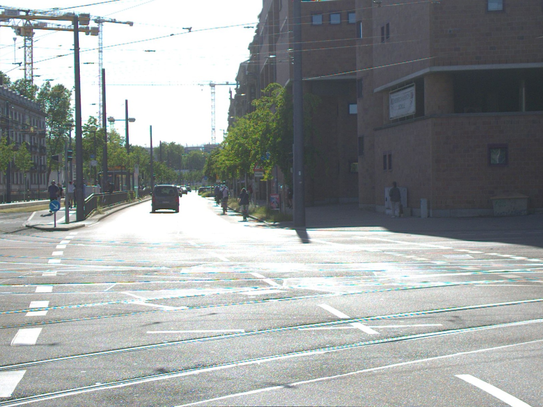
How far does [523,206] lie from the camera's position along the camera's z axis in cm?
4896

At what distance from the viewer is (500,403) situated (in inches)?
307

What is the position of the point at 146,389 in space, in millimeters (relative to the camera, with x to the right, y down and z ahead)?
(-987, 1463, 9187)

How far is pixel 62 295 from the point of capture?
17020mm

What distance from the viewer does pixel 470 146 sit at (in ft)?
166

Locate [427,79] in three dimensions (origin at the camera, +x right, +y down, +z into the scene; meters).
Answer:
(7.49, -5.91, 55.90)

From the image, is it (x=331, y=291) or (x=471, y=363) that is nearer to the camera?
(x=471, y=363)

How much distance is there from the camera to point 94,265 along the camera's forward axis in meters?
23.5

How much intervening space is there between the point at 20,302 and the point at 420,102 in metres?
41.0

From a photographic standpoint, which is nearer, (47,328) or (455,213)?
(47,328)

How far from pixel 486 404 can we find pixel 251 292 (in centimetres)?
911

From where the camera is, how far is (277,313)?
14.1 metres

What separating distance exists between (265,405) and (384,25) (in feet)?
183

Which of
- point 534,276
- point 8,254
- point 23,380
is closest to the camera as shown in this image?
point 23,380

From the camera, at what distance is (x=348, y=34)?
76.4 meters

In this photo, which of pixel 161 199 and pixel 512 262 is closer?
pixel 512 262

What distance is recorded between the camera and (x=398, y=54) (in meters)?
59.1

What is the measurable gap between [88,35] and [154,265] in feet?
115

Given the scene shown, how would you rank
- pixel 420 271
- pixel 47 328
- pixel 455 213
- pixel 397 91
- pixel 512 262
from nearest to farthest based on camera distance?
pixel 47 328 → pixel 420 271 → pixel 512 262 → pixel 455 213 → pixel 397 91

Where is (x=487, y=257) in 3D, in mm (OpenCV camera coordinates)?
(4292, 1070, 23098)

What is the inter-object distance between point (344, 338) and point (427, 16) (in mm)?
42933

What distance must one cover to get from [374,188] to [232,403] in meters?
58.8

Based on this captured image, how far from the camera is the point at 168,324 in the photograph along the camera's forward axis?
13.2 meters
